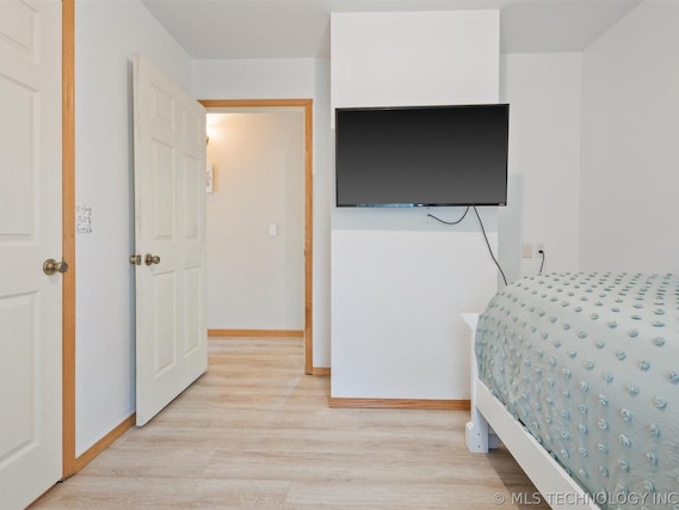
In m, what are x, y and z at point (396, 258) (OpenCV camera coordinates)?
(0.35, 0.02, 2.43)

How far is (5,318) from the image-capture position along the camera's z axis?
1.41m

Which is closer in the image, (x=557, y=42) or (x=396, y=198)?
(x=396, y=198)

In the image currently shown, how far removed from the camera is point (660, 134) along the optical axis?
2183mm

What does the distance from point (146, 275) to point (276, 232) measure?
2.00m

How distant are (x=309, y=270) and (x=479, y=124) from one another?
61.9 inches

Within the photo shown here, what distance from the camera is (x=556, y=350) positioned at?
1.14m

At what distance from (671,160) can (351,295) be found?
1.87 m

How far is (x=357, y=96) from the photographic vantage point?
7.83 feet

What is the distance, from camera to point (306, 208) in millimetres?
3079

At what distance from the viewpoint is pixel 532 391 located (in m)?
1.25

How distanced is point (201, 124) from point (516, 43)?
227 cm

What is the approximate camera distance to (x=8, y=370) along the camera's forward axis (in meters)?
1.43

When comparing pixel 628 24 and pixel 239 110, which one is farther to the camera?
pixel 239 110

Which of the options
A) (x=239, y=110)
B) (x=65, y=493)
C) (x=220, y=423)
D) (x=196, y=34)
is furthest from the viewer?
(x=239, y=110)

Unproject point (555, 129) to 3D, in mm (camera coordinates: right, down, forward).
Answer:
(1577, -915, 2917)

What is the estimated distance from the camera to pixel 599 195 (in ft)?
8.84

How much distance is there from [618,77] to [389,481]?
2.71 metres

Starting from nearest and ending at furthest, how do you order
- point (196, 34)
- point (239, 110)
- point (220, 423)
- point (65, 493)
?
point (65, 493) < point (220, 423) < point (196, 34) < point (239, 110)

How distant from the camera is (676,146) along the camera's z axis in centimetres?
208

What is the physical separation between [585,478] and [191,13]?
2865 millimetres

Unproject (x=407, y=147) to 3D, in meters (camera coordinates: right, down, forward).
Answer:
(0.39, -0.61, 2.28)
